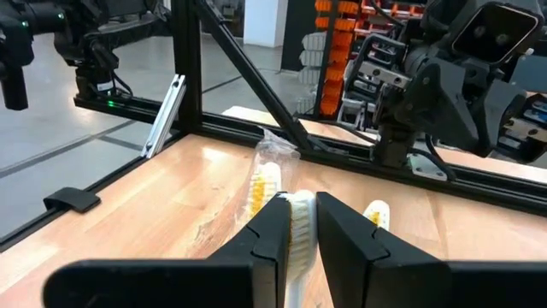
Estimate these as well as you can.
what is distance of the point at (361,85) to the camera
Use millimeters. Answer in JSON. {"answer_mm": 266}
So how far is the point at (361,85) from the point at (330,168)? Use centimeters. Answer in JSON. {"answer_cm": 19.9}
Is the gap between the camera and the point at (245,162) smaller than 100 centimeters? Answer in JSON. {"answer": true}
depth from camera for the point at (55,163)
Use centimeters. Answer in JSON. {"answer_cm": 178.1}
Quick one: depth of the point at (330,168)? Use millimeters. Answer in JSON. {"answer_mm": 444}
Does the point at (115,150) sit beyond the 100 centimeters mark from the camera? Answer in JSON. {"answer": true}
